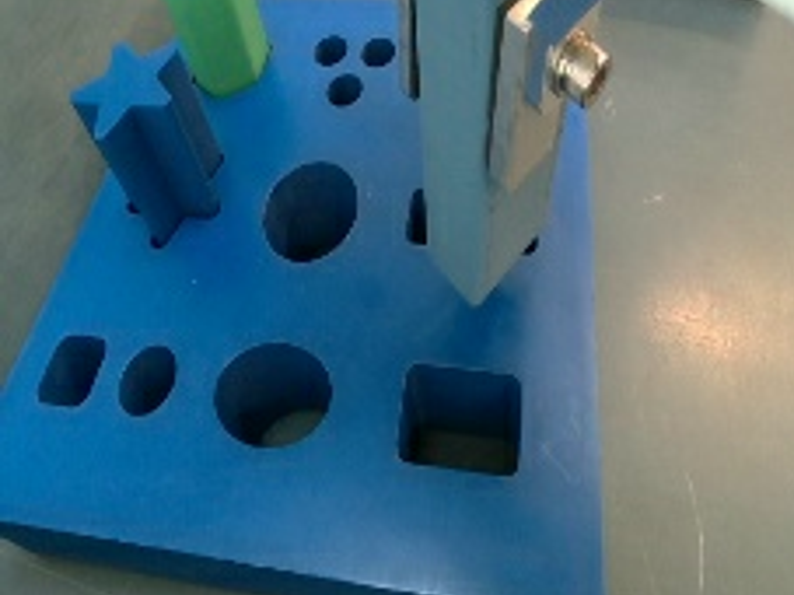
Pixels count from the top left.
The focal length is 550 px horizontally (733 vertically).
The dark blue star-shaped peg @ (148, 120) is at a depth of 21.6cm.
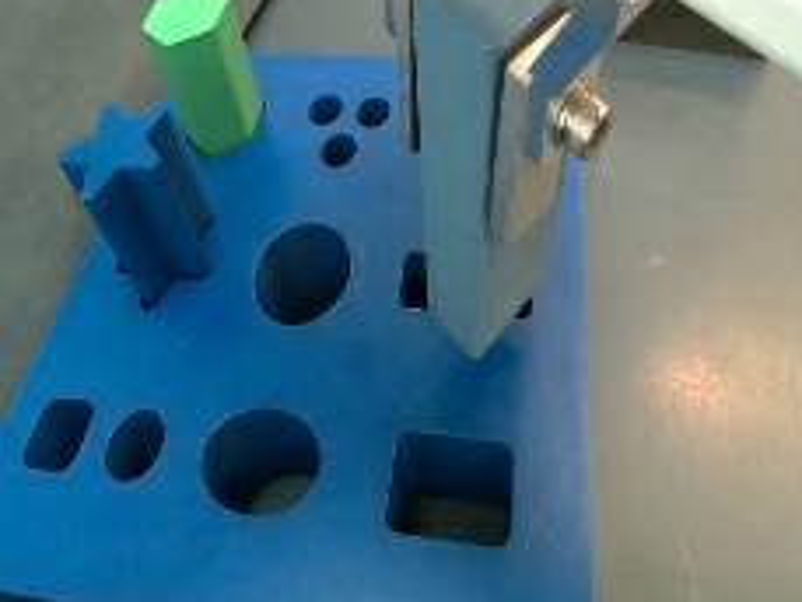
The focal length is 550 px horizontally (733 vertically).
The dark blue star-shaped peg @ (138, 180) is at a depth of 21.2cm.
